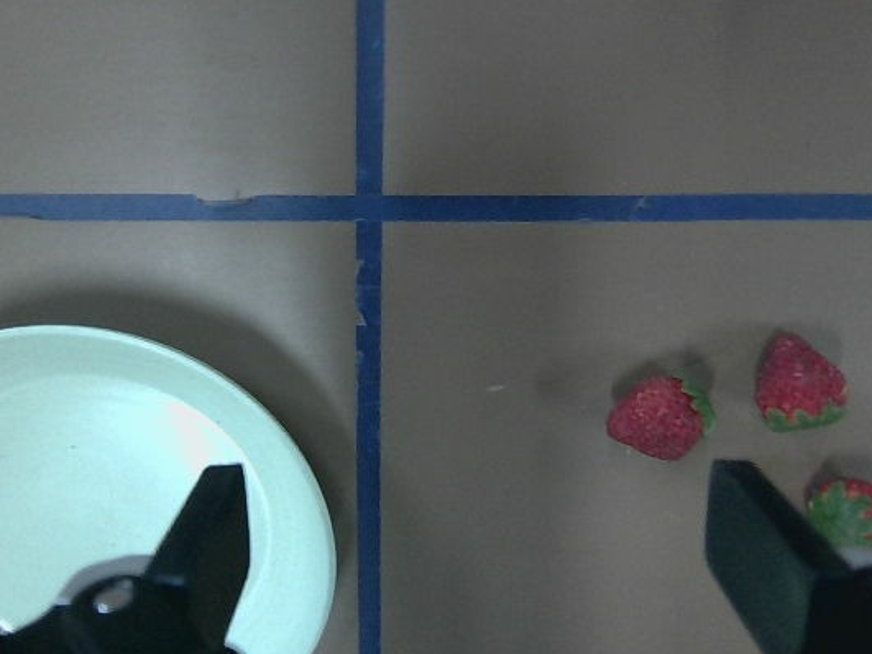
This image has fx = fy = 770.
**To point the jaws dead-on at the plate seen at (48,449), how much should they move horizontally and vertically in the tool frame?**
16.1 centimeters to the left and 5.0 centimeters down

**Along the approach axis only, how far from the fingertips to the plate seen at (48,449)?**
13.2 centimeters

